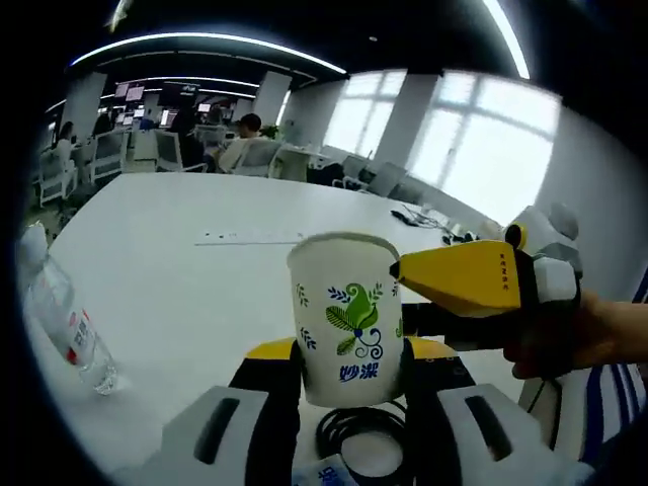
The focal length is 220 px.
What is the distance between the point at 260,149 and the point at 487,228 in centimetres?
205.4

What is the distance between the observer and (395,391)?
0.283 feet

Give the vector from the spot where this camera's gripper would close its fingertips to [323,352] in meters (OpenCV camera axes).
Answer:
(-0.007, -0.004, -0.036)

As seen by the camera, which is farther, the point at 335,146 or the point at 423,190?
the point at 335,146

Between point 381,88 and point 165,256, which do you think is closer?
point 165,256

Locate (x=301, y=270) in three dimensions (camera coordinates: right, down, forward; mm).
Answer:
(-21, 10, 101)

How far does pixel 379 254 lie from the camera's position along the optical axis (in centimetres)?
10.2

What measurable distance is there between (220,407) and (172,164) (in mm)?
2139

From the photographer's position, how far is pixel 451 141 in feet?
7.103

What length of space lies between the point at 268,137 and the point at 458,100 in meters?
2.922

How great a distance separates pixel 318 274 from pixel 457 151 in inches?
107.22

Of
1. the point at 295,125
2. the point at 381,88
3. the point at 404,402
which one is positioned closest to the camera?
the point at 404,402

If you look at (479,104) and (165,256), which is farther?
(479,104)

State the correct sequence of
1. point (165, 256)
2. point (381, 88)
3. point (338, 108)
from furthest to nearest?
1. point (338, 108)
2. point (381, 88)
3. point (165, 256)

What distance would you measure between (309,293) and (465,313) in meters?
0.068

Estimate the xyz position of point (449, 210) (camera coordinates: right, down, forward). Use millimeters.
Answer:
(1196, -460, 2237)

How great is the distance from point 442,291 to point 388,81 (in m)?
4.058

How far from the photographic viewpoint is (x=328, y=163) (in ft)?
10.205

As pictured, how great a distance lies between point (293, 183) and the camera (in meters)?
0.987

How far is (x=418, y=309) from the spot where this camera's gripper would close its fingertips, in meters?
0.071

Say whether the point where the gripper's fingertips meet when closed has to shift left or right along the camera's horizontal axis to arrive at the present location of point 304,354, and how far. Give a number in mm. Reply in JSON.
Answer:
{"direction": "left", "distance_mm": 17}

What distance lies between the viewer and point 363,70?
124.24 inches

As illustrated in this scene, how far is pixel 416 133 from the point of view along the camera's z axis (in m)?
2.496

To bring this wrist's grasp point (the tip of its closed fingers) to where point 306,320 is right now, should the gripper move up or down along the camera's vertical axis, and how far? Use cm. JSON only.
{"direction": "up", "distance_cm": 1.8}

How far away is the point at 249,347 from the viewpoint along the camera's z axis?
0.226 meters

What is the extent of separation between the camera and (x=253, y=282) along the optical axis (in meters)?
0.330

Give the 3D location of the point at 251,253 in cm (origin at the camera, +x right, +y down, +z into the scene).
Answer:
(-18.6, 0.7, 39.7)
